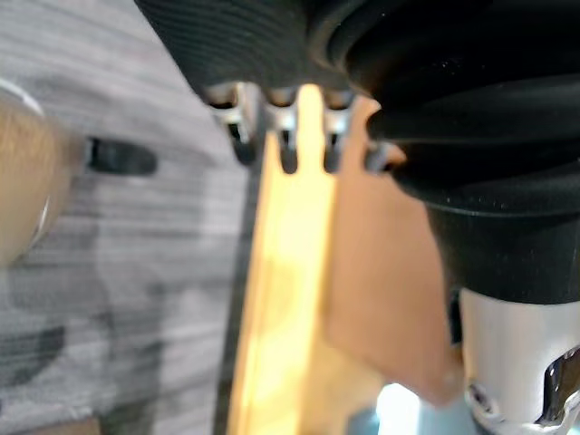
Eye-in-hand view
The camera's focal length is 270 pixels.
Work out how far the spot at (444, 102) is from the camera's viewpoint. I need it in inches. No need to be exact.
about 2 inches
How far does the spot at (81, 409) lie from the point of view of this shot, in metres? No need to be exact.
about 0.51 metres
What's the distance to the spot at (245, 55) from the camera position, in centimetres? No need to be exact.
about 8 centimetres
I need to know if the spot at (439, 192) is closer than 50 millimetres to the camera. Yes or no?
no
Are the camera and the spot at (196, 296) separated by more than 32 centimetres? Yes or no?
yes
